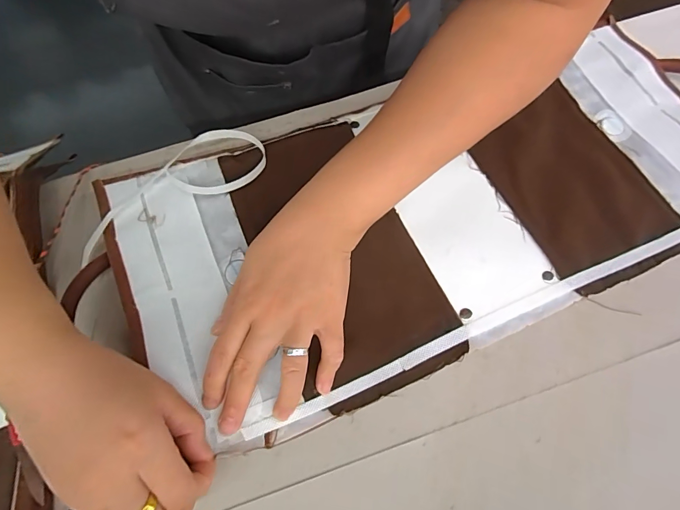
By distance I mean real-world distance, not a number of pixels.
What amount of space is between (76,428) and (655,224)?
0.42 meters

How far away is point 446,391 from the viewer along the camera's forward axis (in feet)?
0.84

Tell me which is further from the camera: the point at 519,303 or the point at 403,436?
the point at 519,303

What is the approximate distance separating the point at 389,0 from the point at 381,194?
0.738ft

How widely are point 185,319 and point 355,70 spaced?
11.80 inches

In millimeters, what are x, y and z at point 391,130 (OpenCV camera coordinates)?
(32, -78, 235)

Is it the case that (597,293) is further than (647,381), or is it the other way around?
(597,293)

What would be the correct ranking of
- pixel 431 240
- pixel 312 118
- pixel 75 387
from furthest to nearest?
pixel 312 118
pixel 431 240
pixel 75 387

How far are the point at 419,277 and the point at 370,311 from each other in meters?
0.05

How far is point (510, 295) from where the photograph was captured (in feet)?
0.93

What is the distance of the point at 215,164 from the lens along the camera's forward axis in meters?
0.33

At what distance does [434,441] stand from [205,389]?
15.1 cm

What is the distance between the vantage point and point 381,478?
237mm

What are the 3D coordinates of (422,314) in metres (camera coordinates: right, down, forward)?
(0.060, 0.044, 0.277)

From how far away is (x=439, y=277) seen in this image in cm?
29.1

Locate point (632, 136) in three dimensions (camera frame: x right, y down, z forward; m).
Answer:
(0.269, -0.109, 0.344)

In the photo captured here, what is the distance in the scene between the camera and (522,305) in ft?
0.92

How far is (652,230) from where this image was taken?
0.997 feet

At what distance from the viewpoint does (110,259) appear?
11.11 inches

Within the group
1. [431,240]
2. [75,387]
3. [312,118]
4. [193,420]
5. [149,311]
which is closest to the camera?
[75,387]

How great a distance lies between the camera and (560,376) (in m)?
0.26

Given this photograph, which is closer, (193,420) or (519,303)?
(193,420)

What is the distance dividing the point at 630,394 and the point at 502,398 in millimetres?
83
